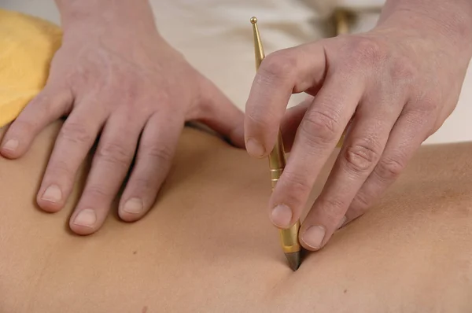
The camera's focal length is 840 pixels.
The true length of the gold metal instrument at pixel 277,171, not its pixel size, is 5.3 inches.
